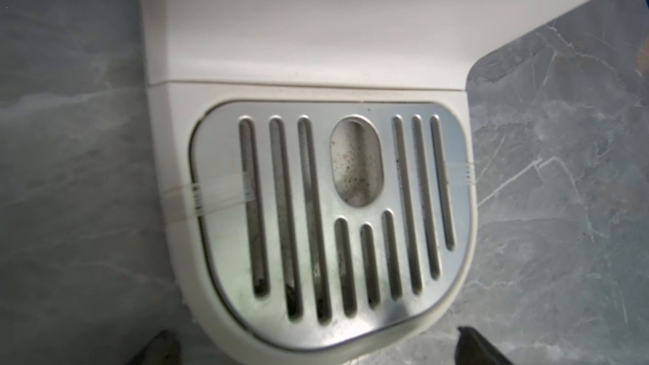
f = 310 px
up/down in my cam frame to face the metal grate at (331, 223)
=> up
